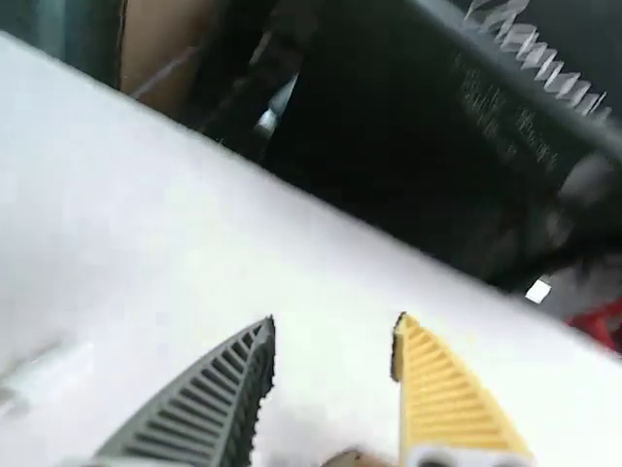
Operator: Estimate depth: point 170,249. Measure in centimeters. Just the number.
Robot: 31.3
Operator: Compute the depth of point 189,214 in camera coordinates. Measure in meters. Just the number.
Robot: 0.337
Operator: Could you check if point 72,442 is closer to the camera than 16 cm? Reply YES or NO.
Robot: NO.
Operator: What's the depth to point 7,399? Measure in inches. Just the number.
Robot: 8.8
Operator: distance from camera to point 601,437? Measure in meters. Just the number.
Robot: 0.368
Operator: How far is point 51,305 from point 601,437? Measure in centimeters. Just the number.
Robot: 43.2
